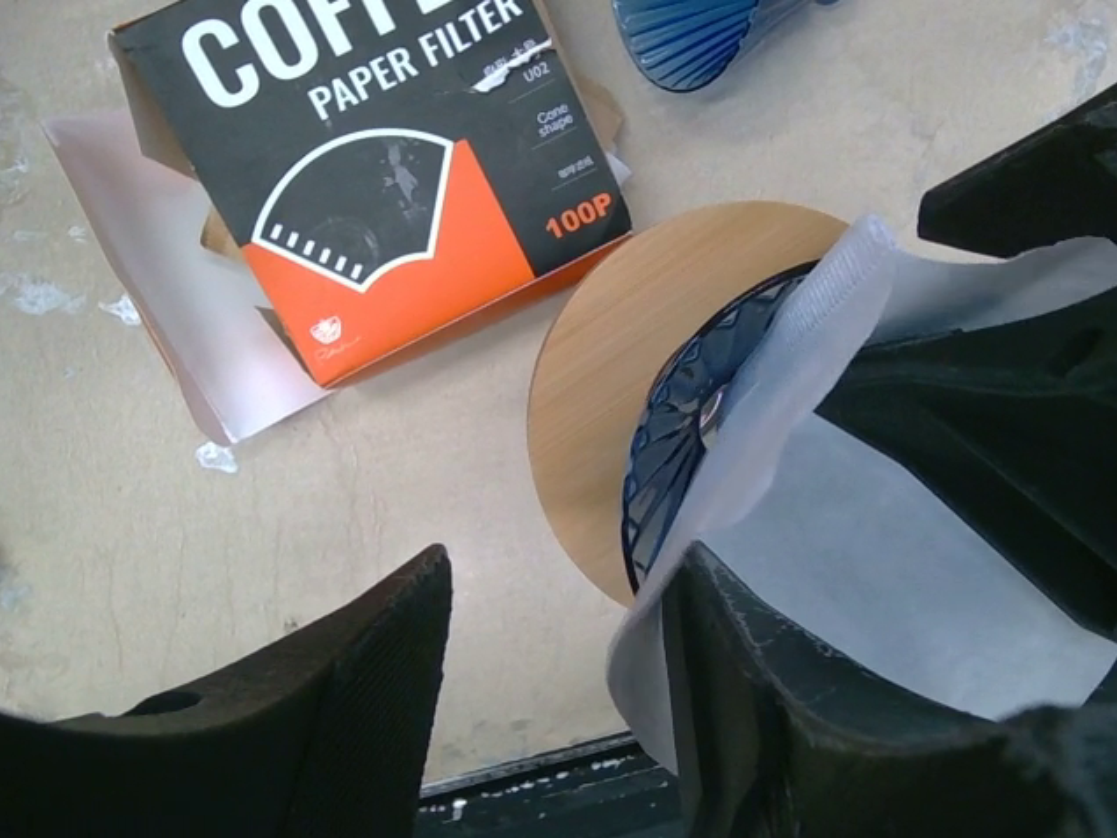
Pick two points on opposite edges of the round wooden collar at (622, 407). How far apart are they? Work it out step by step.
Physical size ≈ 10.0 cm
Endpoints: (553, 530), (741, 202)
Size in pixels = √((741 − 553)² + (530 − 202)²) = 378 px
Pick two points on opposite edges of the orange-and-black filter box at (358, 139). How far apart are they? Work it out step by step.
Physical size ≈ 13.0 cm
Endpoints: (218, 210), (552, 42)
Size in pixels = √((552 − 218)² + (210 − 42)²) = 374 px
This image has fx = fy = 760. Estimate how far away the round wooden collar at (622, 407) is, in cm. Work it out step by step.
Depth = focal length × physical size ÷ size in pixels = 760 × 10.0 ÷ 378 = 20.1 cm
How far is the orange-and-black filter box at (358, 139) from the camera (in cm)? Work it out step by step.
Depth = focal length × physical size ÷ size in pixels = 760 × 13.0 ÷ 374 = 26.4 cm
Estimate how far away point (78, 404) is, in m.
0.312
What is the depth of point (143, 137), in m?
0.256
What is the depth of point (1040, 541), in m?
0.135
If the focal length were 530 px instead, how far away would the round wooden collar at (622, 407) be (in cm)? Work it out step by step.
Depth = focal length × physical size ÷ size in pixels = 530 × 10.0 ÷ 378 = 14.0 cm
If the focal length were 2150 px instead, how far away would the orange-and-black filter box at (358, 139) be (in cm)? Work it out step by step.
Depth = focal length × physical size ÷ size in pixels = 2150 × 13.0 ÷ 374 = 74.7 cm
